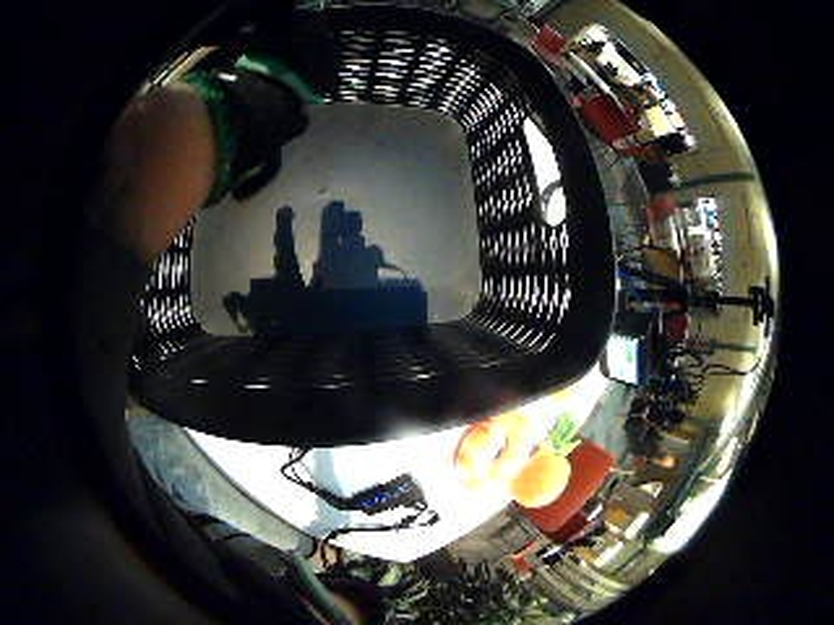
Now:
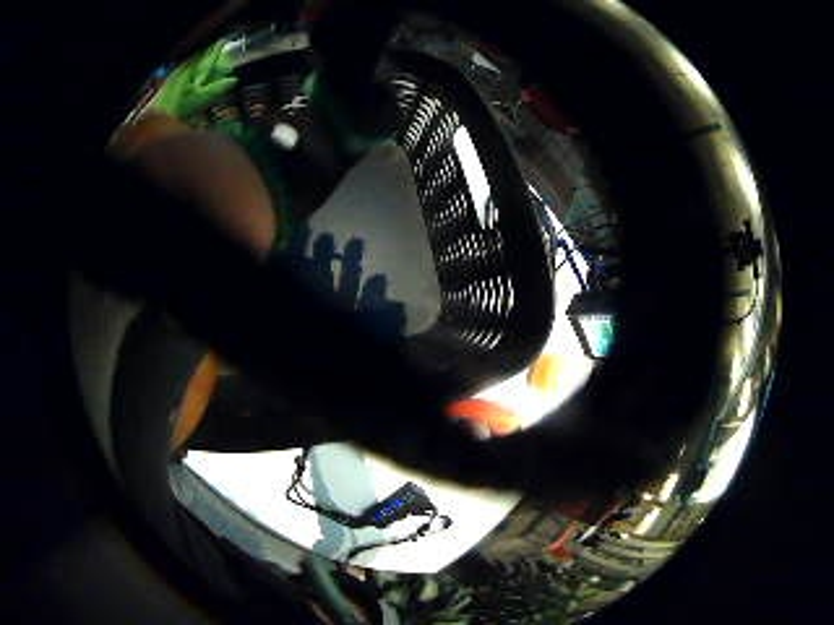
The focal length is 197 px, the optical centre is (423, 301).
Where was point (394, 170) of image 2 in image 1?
[450, 146]
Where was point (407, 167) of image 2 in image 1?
[464, 147]
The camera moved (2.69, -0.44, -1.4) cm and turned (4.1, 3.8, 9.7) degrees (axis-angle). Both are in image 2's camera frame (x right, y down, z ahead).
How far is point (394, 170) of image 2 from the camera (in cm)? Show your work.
Same point in image 1: (450, 146)
Lens distortion: too large to triangulate
Depth by eye ≈ 23.2 cm
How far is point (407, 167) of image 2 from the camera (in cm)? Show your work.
Same point in image 1: (464, 147)
Lens distortion: too large to triangulate
Depth by eye ≈ 23.9 cm
